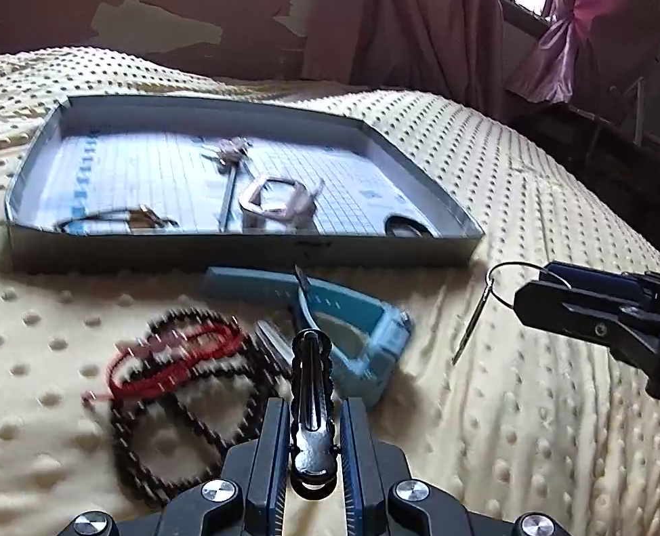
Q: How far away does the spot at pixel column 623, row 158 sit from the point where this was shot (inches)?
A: The range from the camera to the spot at pixel column 623, row 158 is 44.5 in.
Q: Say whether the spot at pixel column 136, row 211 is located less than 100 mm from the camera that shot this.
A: no
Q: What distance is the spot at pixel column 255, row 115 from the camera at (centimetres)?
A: The camera sees the spot at pixel column 255, row 115 at a depth of 43.1 cm.
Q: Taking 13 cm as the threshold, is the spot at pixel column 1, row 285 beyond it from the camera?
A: yes
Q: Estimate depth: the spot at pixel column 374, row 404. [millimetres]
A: In camera coordinates, the spot at pixel column 374, row 404 has a depth of 193 mm.
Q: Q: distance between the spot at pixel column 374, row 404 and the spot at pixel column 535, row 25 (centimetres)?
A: Measured in 3D, the distance from the spot at pixel column 374, row 404 to the spot at pixel column 535, row 25 is 158.3 cm.
